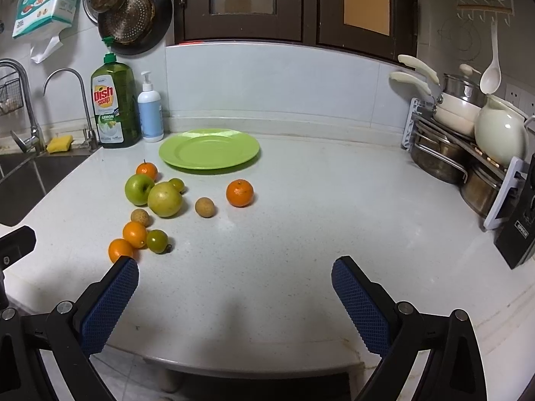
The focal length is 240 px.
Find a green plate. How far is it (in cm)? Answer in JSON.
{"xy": [196, 149], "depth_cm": 53.5}
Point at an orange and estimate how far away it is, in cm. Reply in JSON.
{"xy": [239, 192], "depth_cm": 34.5}
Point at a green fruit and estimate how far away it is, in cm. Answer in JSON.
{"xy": [156, 237], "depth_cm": 26.8}
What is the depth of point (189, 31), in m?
0.565
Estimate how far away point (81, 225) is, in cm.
31.0
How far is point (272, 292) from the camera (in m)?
0.232
